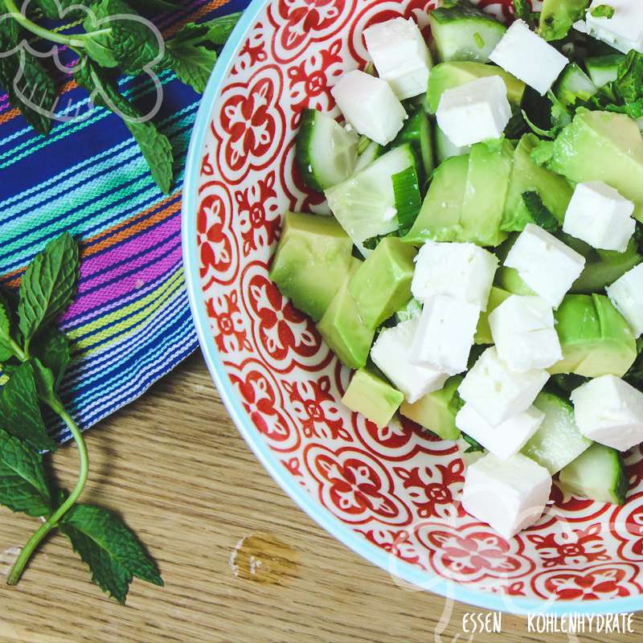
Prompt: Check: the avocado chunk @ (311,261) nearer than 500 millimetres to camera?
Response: yes

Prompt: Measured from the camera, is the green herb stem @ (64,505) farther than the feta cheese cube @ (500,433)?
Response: yes

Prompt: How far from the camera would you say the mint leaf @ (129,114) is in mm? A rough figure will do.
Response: Close to 277 millimetres.

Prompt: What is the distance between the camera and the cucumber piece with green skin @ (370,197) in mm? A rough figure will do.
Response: It's roughly 269 millimetres from the lens.

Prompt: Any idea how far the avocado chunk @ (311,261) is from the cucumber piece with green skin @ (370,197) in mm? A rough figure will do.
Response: Just about 21 millimetres.

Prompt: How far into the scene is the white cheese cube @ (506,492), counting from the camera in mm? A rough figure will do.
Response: I'd say 260 millimetres.

